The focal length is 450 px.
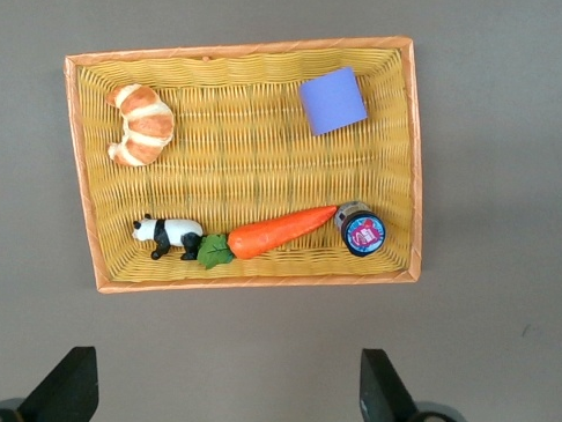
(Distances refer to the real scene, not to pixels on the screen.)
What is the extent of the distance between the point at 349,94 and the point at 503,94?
0.219 m

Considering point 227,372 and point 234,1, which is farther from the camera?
point 227,372

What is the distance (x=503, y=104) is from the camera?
0.577 meters

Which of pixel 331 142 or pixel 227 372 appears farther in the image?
pixel 227 372

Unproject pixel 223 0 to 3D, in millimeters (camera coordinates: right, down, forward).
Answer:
(-71, -260, 546)

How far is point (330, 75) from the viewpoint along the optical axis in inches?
19.51

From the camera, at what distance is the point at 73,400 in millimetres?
129

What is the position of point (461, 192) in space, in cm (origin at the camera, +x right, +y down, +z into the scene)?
(23.5, -2.4, 59.5)

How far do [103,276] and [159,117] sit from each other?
0.206 meters

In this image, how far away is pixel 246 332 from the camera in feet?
2.031

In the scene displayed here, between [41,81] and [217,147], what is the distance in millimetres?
243

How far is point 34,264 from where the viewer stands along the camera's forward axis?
59.5 centimetres

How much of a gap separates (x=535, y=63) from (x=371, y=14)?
0.702ft

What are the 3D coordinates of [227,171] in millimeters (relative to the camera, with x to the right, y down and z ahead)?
(-70, -51, 576)

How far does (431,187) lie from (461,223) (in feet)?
0.209

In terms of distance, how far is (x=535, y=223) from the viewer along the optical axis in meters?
0.605

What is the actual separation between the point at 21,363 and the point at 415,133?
61.4cm

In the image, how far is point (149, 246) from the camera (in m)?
0.579

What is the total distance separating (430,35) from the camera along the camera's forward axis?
1.837 ft

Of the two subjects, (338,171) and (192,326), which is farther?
(192,326)

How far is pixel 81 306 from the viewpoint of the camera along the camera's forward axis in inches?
23.89
